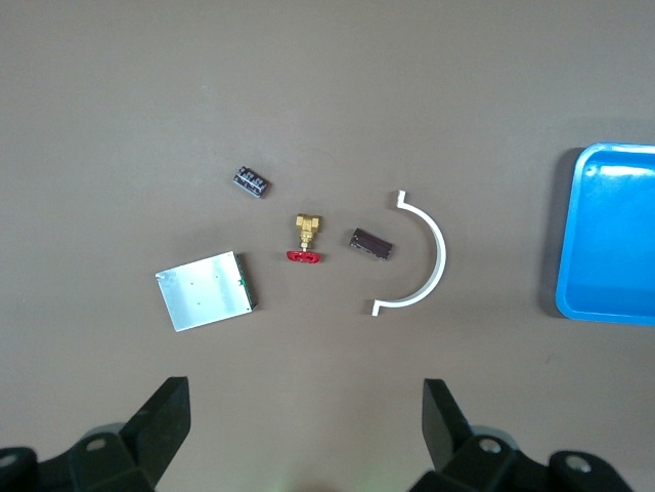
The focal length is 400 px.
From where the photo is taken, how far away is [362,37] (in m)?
0.59

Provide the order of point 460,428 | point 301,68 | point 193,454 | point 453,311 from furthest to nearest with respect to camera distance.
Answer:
point 193,454
point 453,311
point 301,68
point 460,428

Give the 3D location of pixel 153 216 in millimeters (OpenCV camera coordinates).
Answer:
(-287, -54, 639)

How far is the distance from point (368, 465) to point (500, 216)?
474mm

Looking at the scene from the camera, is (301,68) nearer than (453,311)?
Yes

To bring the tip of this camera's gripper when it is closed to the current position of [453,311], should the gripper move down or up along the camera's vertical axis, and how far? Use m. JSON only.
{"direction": "down", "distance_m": 0.036}

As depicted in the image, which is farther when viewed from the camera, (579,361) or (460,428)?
(579,361)

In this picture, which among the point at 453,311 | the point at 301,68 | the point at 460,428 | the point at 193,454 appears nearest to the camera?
the point at 460,428

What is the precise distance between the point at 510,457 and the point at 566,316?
59.3 cm

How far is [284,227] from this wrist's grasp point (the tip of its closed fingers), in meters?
0.48

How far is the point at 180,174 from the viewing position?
0.63m

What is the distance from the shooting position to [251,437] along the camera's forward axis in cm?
68.4

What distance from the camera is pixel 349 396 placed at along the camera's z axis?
2.186ft

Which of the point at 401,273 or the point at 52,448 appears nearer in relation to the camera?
the point at 401,273

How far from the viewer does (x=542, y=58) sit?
581 millimetres

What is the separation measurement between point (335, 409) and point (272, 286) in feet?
0.77

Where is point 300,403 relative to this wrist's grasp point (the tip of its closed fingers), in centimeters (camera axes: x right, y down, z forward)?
(-4.1, 19.7, 50.8)

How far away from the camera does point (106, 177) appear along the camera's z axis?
24.94 inches

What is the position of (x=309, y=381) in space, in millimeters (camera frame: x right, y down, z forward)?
(-36, 221, 666)

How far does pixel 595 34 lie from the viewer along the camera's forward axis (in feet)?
1.88

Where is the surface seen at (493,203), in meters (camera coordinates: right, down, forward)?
(0.253, -0.072, 0.613)

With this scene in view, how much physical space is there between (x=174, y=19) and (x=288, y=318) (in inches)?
19.40

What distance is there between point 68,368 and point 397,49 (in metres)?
0.76

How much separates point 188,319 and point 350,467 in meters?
0.38

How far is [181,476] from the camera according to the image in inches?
27.57

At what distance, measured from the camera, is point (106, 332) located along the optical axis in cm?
67.0

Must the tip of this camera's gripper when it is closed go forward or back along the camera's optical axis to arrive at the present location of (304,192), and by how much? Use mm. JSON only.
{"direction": "forward", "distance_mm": 459}
